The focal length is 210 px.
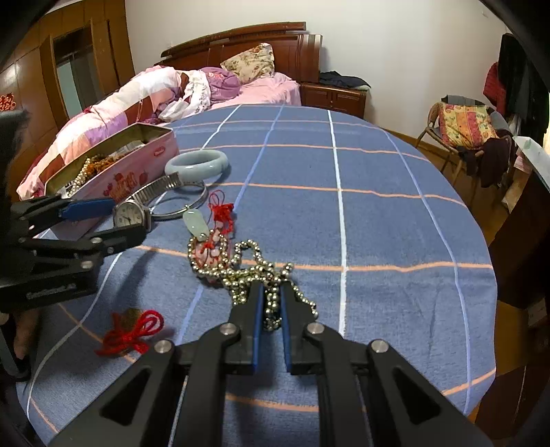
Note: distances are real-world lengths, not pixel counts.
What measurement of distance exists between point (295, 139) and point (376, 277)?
0.706ft

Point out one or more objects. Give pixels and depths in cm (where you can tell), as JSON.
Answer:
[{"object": "table", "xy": [378, 224], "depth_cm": 15.4}, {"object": "loose red cord knot", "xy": [132, 332]}, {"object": "metal bead chain", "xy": [251, 272]}]

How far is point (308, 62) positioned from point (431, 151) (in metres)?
1.374

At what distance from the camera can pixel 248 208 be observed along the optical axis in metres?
0.180

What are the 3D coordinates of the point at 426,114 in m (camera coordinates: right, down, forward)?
(1.466, -1.117, 1.294)

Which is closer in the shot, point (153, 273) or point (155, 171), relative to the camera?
point (153, 273)

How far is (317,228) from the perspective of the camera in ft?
0.520

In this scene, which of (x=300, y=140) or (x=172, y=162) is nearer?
(x=172, y=162)

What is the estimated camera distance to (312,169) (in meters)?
0.214

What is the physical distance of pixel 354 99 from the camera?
1.252 m

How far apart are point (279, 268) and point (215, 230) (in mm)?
58

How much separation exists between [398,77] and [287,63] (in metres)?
0.993

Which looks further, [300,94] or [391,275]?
[300,94]

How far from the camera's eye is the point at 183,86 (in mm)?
903

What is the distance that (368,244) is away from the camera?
5.59 inches

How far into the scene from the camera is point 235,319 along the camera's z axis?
3.29 inches

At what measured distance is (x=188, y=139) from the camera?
300 millimetres

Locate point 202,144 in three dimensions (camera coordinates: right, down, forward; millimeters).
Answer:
(-98, -134, 282)
